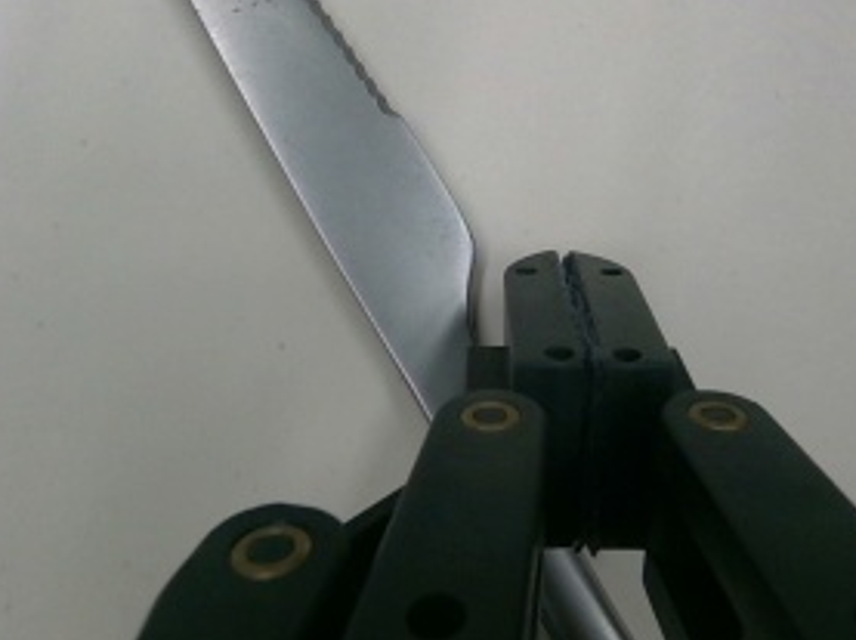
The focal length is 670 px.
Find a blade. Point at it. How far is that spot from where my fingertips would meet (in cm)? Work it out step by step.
Where the fingertips would meet: pixel (546, 308), depth ≈ 10.8 cm
Blade: pixel (356, 165), depth ≈ 10.7 cm
Forward = object depth - fingertip depth = 10.7 - 10.8 = -0.1 cm
Right of the fingertips ≈ -3.0 cm
Down from the fingertips ≈ -2.3 cm
Straight-line distance = sqrt(forward^2 + right^2 + down^2) = sqrt((-0.1)^2 + (-3.0)^2 + (-2.3)^2) = 3.8 cm
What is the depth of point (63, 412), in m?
0.10
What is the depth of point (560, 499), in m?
0.08
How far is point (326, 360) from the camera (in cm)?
10.4
